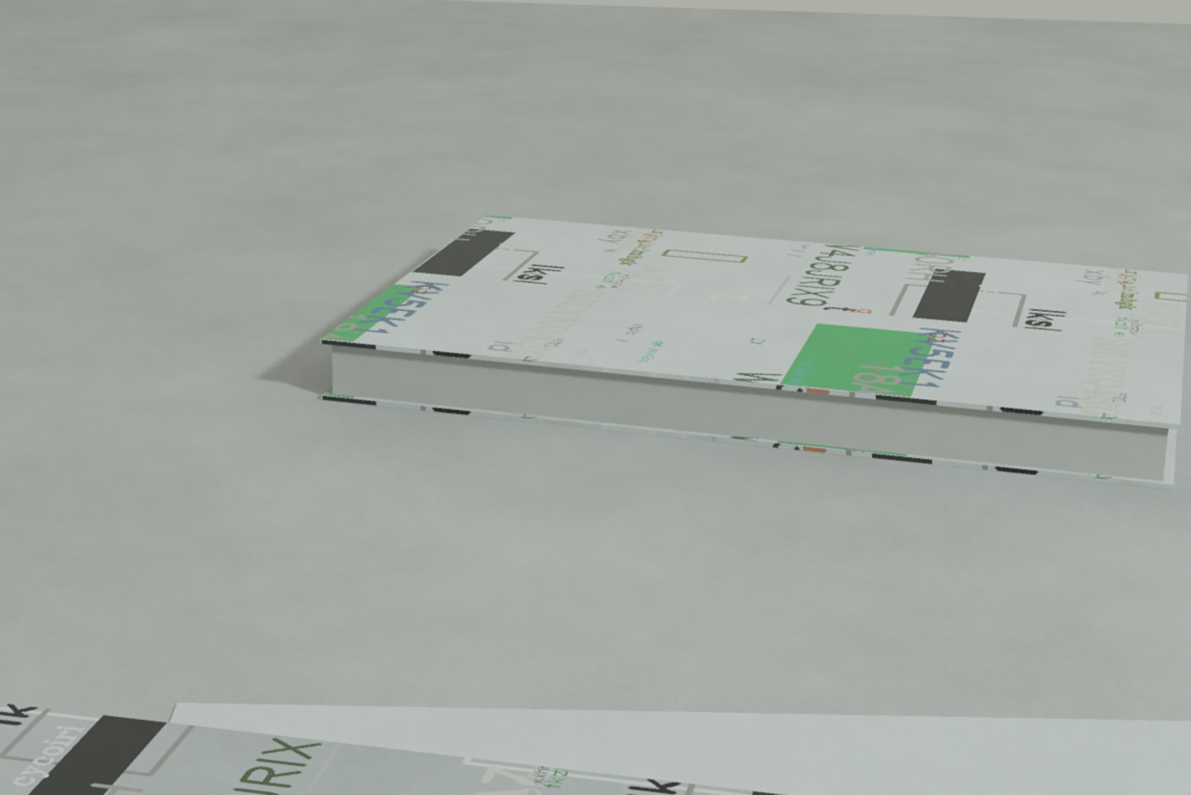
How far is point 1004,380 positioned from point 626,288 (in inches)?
3.82

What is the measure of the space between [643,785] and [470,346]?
16.9 centimetres

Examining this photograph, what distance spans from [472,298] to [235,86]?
334 millimetres

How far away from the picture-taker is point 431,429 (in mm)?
460

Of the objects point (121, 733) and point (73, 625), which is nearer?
point (121, 733)

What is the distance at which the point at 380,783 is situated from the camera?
31.5cm

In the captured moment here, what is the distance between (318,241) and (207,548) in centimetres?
21.7

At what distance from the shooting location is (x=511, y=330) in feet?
1.58

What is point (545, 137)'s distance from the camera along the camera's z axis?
0.74m

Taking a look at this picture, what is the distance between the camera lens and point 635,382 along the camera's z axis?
1.507 feet

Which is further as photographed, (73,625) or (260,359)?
(260,359)

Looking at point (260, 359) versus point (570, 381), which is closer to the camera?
point (570, 381)

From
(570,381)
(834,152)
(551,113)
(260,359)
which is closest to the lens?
(570,381)

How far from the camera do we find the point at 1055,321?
499mm

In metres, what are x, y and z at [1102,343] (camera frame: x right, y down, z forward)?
(0.106, -0.011, 0.483)

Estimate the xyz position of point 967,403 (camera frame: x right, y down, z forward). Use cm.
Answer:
(7.1, 0.1, 44.2)

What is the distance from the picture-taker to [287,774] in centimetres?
31.7

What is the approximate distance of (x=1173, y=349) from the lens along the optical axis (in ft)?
1.58

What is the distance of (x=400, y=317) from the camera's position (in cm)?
48.9

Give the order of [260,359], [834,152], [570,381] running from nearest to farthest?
[570,381]
[260,359]
[834,152]

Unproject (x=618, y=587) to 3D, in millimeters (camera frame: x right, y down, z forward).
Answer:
(4, 32, 385)

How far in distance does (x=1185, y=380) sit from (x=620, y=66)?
0.40 metres

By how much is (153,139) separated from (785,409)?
33.1cm
